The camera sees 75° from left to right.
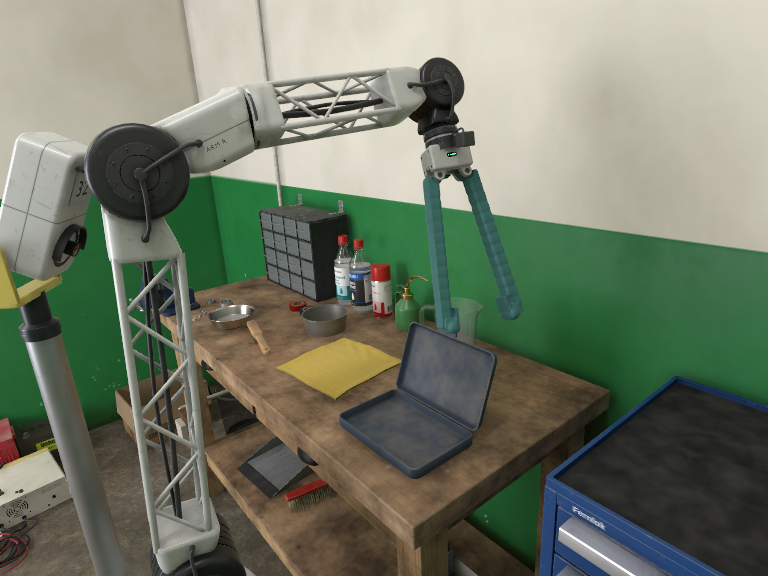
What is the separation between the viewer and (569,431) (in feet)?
3.550

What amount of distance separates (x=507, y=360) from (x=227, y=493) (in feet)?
4.882

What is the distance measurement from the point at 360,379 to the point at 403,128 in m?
0.757

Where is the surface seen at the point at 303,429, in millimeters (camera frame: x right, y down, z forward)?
(-173, 304, 1082)

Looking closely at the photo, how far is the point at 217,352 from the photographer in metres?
1.474

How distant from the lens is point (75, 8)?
7.432ft

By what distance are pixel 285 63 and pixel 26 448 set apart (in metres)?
2.101

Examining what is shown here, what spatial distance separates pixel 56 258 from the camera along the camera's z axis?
780 mm

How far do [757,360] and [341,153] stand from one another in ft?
4.420

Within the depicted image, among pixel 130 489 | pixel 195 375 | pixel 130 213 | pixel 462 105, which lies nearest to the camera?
pixel 130 213

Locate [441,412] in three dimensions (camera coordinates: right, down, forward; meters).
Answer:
(0.122, 0.264, 1.067)

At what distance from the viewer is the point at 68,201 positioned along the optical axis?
2.499 ft

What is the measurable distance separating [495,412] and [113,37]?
8.086 feet

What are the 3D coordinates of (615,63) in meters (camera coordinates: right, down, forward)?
(0.457, -0.443, 0.992)

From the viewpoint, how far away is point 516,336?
1359 millimetres

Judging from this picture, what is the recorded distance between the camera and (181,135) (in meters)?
0.685

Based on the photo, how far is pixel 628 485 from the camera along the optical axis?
2.498ft

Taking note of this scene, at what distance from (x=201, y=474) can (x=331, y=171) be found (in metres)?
1.276

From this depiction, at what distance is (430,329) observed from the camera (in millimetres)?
1114

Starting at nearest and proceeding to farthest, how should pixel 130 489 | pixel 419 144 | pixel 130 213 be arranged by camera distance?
pixel 130 213 → pixel 419 144 → pixel 130 489

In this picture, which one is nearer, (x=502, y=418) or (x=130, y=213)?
(x=130, y=213)

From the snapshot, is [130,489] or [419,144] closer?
[419,144]
